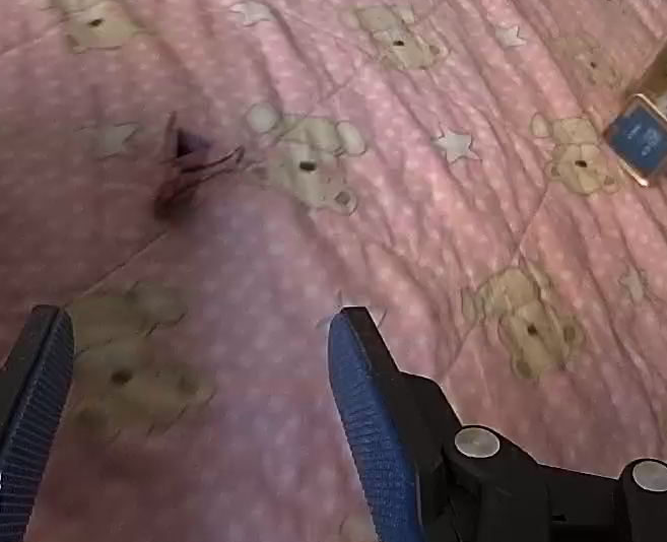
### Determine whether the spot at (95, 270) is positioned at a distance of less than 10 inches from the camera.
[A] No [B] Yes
B

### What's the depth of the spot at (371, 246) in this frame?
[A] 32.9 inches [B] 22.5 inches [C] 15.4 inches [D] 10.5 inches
D

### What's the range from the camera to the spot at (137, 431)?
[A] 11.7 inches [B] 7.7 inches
B

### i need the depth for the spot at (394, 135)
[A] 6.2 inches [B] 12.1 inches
B

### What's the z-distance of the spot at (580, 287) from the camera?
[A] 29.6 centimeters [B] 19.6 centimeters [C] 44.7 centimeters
A

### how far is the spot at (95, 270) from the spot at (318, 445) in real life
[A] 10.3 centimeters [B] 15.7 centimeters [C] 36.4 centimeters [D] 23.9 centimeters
A

